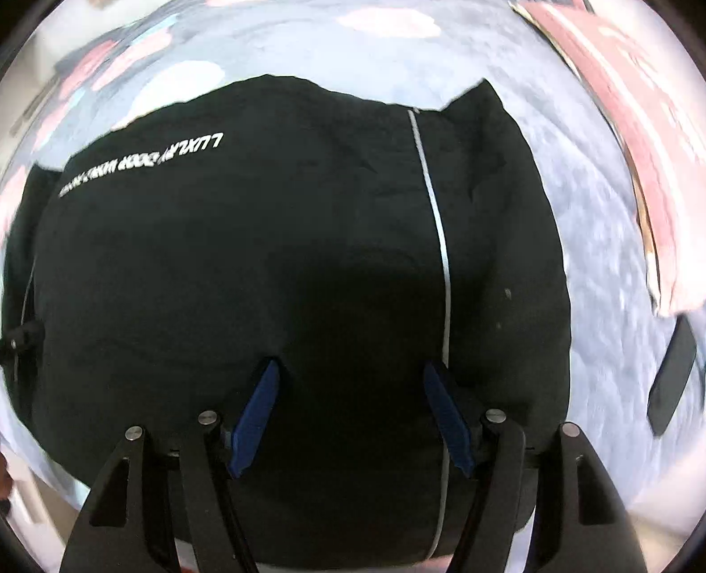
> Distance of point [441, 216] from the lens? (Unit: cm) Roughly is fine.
13
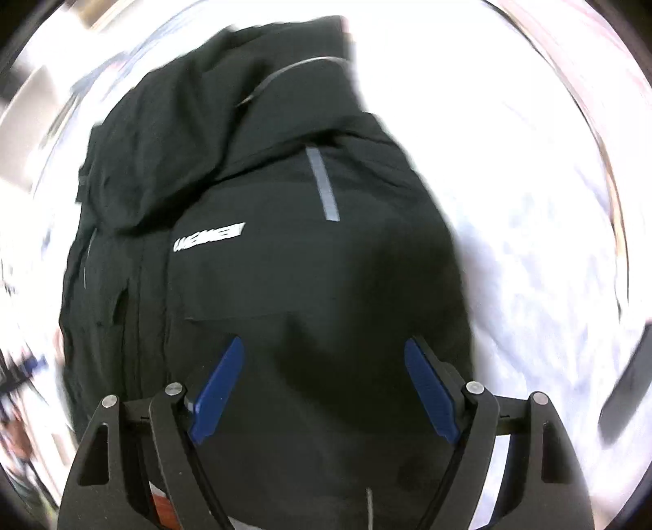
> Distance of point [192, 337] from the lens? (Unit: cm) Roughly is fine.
20
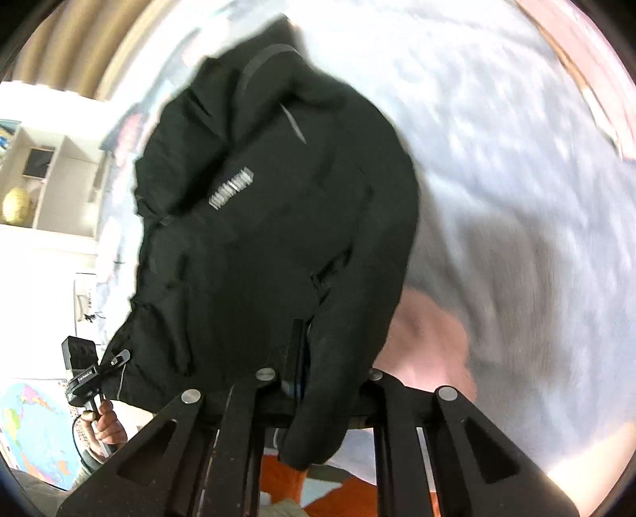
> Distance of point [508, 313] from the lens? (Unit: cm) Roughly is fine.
15
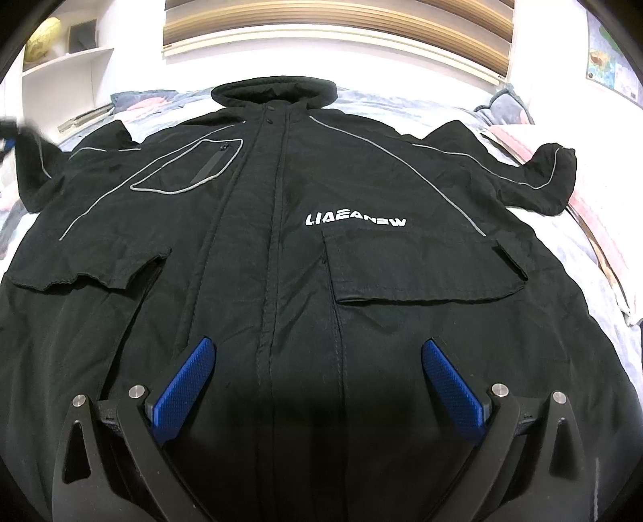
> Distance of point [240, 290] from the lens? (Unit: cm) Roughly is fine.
13
